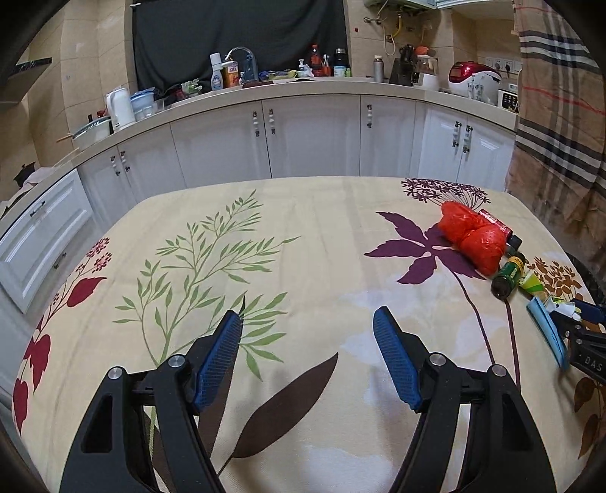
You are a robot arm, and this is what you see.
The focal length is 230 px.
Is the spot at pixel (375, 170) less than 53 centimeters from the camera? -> Nope.
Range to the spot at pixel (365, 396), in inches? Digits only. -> 4.8
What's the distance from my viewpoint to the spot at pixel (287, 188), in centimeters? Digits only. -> 34.0
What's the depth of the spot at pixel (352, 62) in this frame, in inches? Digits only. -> 44.2
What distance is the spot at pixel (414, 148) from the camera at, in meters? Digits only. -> 1.025
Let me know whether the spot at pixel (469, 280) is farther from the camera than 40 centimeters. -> Nope.
